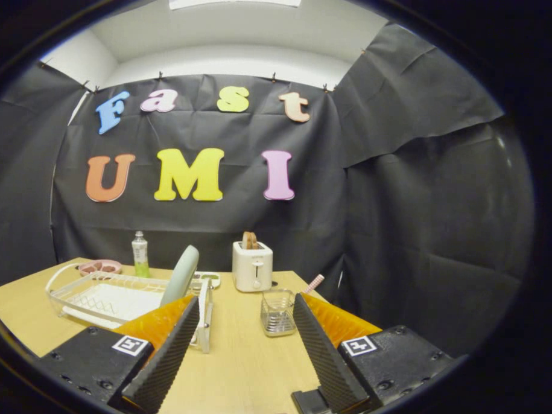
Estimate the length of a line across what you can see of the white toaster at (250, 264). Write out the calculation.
Physical span: about 13.9 cm
Edges: (232, 264), (273, 265)
Span in the image = sqrt((273 - 232)^2 + (265 - 264)^2) = 41 px
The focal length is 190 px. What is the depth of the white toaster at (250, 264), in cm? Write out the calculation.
Depth = focal length * physical span / span in the image = 190 * 13.9 / 41 = 64.4 cm
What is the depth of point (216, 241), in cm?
95.4
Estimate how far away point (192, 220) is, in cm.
93.1
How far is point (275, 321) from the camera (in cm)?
36.7
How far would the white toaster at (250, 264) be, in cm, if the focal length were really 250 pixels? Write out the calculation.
Depth = focal length * physical span / span in the image = 250 * 13.9 / 41 = 84.8 cm
